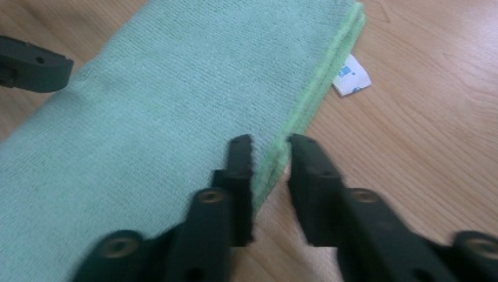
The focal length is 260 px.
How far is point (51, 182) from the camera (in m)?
0.10
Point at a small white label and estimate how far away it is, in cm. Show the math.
Pixel: (351, 74)
Opposite edges: (341, 68), (358, 90)
Size in pixels = √((358 − 341)² + (90 − 68)²) = 28 px
Real size ≈ 1.7 cm
Distance = focal length × real size ÷ size in pixels = 260 × 1.7 ÷ 28 = 15.8 cm
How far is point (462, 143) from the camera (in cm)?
13.1
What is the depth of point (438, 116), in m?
0.14
